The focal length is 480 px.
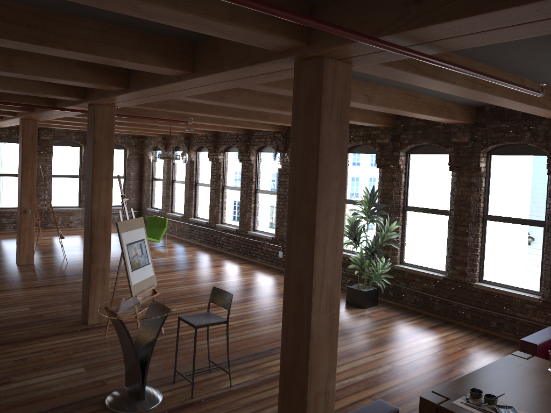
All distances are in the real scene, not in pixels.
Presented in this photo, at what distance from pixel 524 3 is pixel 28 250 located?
414 inches

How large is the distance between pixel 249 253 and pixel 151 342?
723 cm

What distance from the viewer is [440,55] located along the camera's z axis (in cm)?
400

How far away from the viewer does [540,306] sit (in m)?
6.58

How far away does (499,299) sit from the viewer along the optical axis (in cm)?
701

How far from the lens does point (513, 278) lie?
7023mm

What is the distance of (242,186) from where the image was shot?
12.0 meters

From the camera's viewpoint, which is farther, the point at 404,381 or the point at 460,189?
the point at 460,189

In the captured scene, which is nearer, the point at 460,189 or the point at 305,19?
the point at 305,19

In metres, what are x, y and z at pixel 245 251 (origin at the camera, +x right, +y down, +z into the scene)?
(-0.76, 1.69, 11.93)

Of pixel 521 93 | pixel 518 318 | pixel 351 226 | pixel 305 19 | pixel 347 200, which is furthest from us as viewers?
pixel 347 200

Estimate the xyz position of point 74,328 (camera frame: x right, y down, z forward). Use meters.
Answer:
(-2.75, 1.97, 6.52)

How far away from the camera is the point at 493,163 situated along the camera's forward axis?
730cm

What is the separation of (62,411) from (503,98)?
17.0ft

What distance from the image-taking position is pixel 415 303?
8.10 meters

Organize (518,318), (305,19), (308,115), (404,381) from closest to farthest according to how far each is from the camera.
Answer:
(305,19), (308,115), (404,381), (518,318)

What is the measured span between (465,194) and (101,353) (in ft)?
18.6

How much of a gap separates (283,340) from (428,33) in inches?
88.5

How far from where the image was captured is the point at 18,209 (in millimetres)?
10162

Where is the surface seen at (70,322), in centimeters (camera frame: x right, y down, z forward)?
(-289, 195, 672)

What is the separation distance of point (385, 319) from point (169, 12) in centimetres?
631

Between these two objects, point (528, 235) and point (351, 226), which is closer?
point (528, 235)

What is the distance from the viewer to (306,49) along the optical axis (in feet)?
10.1
